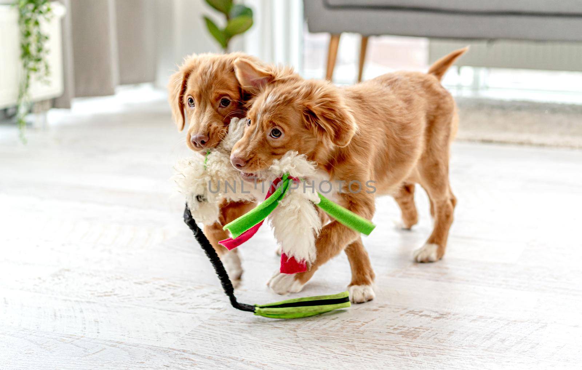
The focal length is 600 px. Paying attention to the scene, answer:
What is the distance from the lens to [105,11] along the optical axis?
3670 millimetres

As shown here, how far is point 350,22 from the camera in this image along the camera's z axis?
3.47 metres

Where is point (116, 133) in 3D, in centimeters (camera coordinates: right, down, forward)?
(-94, -28, 325)

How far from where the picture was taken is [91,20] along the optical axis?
12.1ft

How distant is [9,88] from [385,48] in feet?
12.7

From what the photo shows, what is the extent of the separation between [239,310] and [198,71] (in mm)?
492

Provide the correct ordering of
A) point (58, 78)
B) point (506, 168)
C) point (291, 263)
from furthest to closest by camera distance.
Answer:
1. point (58, 78)
2. point (506, 168)
3. point (291, 263)

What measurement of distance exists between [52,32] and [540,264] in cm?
274

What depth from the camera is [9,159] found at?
259 centimetres

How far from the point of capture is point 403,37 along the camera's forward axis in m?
3.65

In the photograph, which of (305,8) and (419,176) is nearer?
(419,176)

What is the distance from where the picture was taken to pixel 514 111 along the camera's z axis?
3.73m

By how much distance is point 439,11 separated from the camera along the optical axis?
3408 millimetres

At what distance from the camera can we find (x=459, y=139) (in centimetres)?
306

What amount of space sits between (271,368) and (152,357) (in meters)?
0.21

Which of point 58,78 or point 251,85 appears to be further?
point 58,78

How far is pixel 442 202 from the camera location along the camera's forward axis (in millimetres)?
1527

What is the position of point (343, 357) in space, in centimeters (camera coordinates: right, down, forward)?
(9, 30, 104)

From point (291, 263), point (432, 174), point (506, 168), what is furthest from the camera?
point (506, 168)

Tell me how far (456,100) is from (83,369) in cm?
364

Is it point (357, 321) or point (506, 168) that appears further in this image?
point (506, 168)

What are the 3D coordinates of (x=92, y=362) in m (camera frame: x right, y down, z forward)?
(-0.33, 0.30, 1.01)

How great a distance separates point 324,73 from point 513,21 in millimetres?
1327
